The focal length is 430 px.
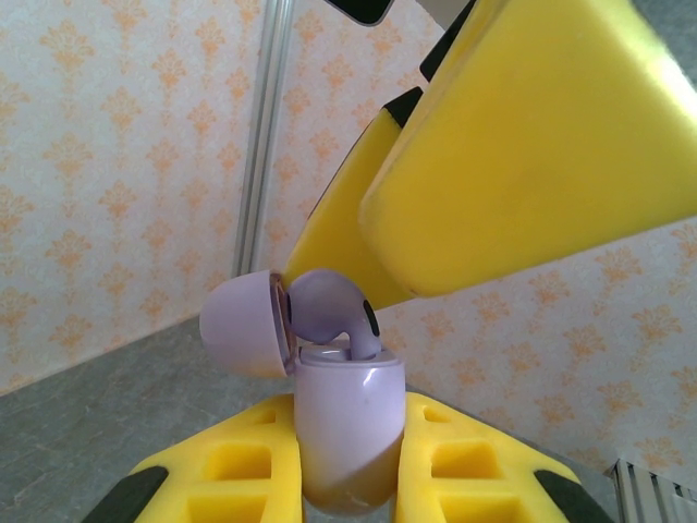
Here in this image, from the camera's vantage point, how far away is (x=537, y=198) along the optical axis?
1.86 inches

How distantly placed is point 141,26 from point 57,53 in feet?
0.384

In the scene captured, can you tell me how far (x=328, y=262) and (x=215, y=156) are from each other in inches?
27.45

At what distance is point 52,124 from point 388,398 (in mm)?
582

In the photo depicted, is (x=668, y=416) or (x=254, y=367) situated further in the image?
(x=668, y=416)

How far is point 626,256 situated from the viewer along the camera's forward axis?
586 millimetres

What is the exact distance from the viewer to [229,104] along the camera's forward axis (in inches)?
28.68

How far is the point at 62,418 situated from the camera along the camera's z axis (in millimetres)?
502

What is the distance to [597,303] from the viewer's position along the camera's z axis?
0.613m

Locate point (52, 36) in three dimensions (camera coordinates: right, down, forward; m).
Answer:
(-0.322, -0.251, 0.471)

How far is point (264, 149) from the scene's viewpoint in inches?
31.33

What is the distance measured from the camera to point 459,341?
28.33 inches

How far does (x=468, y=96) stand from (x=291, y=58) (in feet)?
2.607

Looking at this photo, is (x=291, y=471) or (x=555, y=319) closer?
(x=291, y=471)

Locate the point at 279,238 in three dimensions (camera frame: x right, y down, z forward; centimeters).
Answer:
(-12.6, -4.8, 84.9)

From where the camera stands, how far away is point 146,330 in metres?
0.724

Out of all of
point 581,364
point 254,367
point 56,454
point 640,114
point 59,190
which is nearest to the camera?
point 640,114

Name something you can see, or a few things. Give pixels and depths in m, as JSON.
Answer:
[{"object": "lilac case", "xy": [346, 402], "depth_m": 0.068}]
